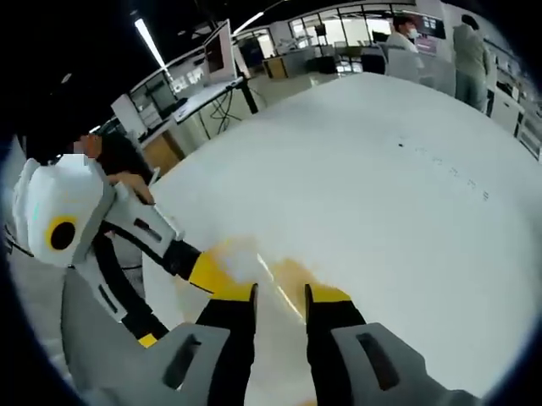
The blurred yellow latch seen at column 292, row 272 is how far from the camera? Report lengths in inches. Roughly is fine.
approx. 8in
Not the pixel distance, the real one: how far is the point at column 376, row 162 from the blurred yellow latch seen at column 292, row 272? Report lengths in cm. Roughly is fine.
approx. 24cm
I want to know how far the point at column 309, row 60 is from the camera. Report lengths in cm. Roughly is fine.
approx. 362cm
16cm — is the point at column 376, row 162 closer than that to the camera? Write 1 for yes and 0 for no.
0
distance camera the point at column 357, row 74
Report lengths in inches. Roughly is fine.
approx. 28in
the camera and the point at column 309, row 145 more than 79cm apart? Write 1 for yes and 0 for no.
0
